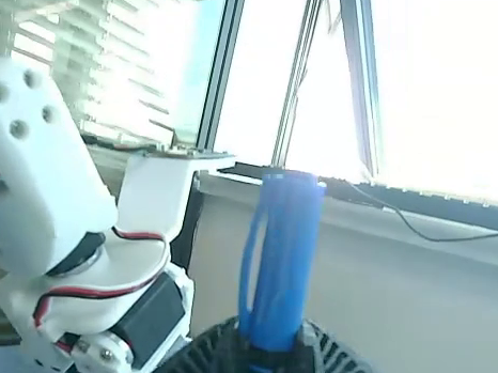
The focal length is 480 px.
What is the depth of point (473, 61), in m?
0.70
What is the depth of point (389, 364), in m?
0.55
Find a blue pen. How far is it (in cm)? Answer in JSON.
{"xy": [291, 198], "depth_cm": 11.1}
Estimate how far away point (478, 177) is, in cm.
71.3
